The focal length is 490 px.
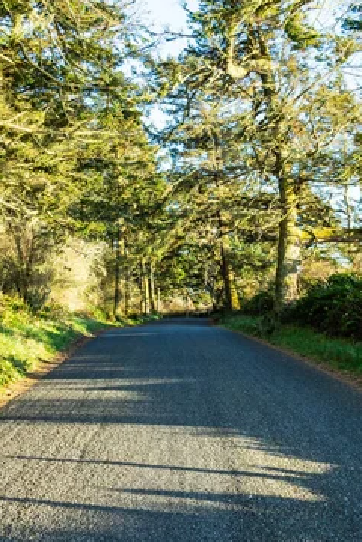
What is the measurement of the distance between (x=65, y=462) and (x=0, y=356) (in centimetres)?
561

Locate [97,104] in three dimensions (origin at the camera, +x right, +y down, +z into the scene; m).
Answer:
(-1.69, -3.35, 9.95)

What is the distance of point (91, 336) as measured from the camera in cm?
1879

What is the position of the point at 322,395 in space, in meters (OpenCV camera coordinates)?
(1.90, 1.68, 6.45)

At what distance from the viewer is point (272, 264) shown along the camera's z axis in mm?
29756

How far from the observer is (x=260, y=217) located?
48.0ft

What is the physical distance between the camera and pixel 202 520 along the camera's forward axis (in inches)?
119

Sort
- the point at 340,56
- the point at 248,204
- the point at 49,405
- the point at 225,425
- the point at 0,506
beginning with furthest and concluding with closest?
the point at 248,204
the point at 340,56
the point at 49,405
the point at 225,425
the point at 0,506

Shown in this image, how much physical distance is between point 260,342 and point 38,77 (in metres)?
8.78

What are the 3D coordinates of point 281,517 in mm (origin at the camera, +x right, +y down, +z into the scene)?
(642, 1578, 3037)

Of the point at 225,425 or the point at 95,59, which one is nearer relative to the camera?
the point at 225,425

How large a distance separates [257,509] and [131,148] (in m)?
10.7

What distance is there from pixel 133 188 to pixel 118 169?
6.88 metres

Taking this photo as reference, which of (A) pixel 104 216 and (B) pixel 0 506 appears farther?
(A) pixel 104 216

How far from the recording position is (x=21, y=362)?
956cm

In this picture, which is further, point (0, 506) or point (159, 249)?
point (159, 249)

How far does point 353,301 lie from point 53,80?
7893 mm

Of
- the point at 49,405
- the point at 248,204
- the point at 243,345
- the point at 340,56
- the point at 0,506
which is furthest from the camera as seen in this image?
the point at 248,204

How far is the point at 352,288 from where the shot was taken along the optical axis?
1172cm

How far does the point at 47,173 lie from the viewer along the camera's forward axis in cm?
1117

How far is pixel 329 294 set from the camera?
1258cm

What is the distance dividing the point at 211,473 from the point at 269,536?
3.29 feet

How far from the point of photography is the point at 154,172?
18.5 metres
